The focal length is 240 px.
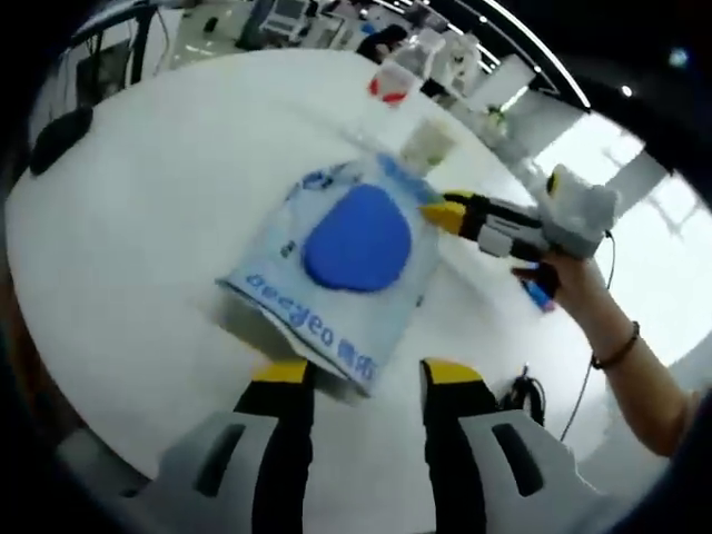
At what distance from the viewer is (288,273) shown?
13.3cm

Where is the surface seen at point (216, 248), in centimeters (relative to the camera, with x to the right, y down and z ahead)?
(-9.2, -0.8, 12.4)

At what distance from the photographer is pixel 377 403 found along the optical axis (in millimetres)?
129

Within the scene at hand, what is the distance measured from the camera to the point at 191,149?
143 mm

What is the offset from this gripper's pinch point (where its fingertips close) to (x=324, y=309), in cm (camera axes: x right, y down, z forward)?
(-2.1, -2.2, 0.8)

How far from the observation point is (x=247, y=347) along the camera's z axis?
0.109 meters

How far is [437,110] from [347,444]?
942mm

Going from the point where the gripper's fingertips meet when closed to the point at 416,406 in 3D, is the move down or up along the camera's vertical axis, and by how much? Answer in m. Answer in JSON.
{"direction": "down", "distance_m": 0.051}

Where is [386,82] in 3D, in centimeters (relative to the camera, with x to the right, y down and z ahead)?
(2.3, -19.8, 20.8)

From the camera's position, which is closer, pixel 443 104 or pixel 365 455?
pixel 365 455

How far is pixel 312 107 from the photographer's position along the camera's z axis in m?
0.267

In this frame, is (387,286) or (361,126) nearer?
(387,286)

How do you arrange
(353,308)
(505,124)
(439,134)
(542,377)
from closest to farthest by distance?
1. (353,308)
2. (439,134)
3. (542,377)
4. (505,124)

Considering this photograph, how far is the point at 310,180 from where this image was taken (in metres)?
0.181

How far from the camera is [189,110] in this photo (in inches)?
6.24

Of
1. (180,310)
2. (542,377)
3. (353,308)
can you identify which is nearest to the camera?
(180,310)

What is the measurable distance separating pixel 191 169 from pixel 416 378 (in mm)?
232

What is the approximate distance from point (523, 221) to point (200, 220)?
0.281 metres

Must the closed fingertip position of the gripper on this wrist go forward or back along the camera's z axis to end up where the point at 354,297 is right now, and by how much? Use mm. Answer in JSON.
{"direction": "forward", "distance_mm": 30}

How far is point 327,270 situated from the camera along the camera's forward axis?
149 mm

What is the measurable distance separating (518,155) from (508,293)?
9.256ft

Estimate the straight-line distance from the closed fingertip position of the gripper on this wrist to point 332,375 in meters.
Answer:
0.023

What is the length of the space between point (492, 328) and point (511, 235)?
4.34 inches

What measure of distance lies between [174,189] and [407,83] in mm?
249

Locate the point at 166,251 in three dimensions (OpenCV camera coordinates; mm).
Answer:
(-119, -5, 104)

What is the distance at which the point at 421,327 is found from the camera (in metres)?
0.177

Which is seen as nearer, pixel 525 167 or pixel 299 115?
pixel 299 115
